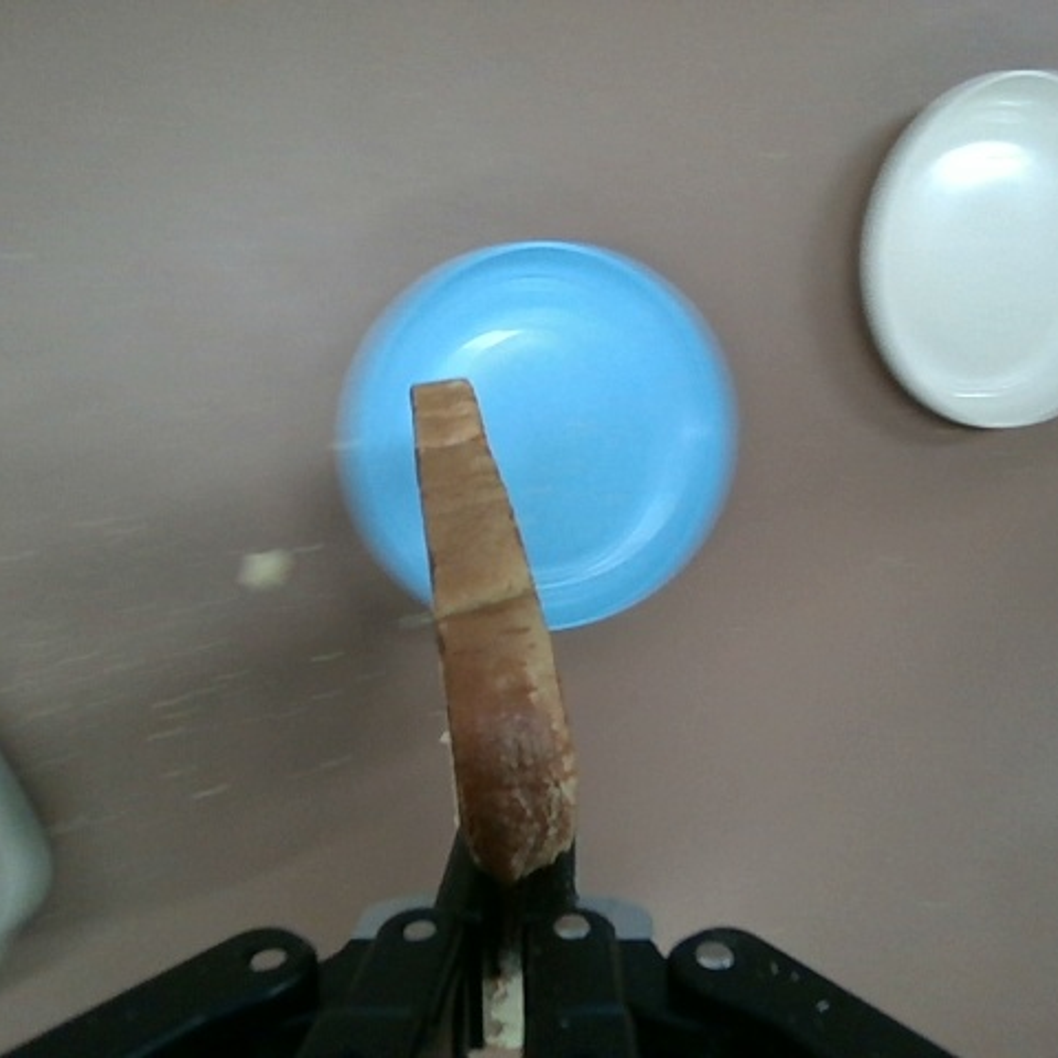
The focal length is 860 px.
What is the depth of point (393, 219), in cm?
42.3
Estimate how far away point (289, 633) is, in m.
0.449
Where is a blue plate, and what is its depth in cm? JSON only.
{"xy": [598, 375], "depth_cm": 45.7}
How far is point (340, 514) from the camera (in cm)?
44.4
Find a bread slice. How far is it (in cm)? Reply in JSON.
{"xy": [510, 739], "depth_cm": 12.7}
